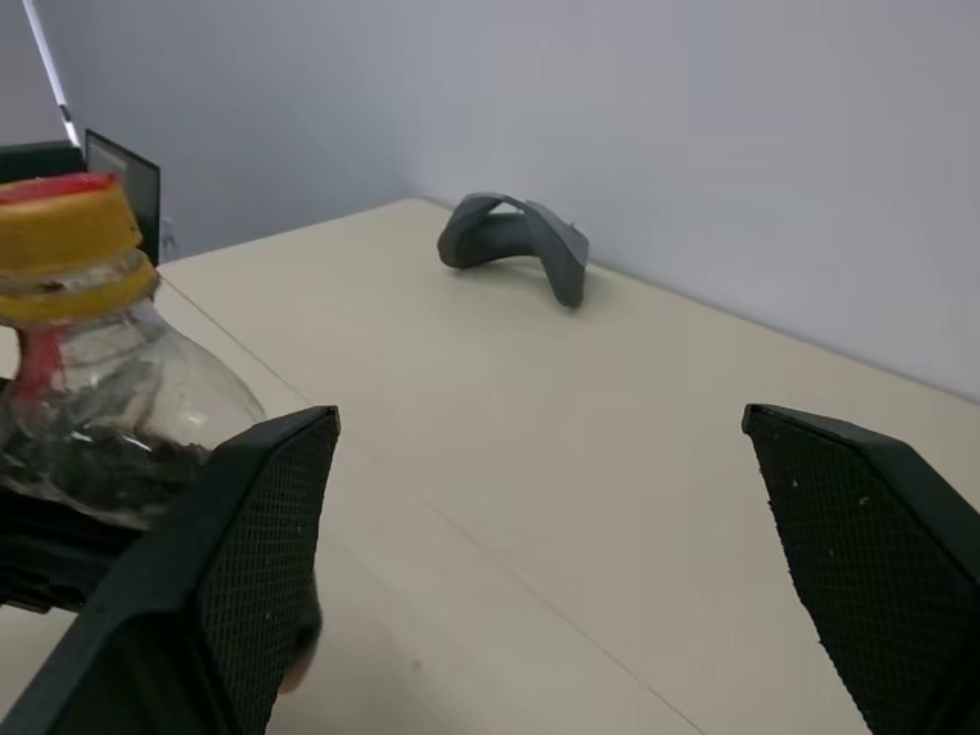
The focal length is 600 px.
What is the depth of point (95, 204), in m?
0.11
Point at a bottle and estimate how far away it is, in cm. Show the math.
Pixel: (117, 406)
Edges: (132, 216), (132, 527)
Span in pixels = 527 - 216 = 311 px
True span: about 6.8 cm
Distance from the camera = focal length * true span / span in pixels = 600 * 6.8 / 311 = 13.1 cm
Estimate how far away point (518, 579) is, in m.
0.34
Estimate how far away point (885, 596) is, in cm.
6.9
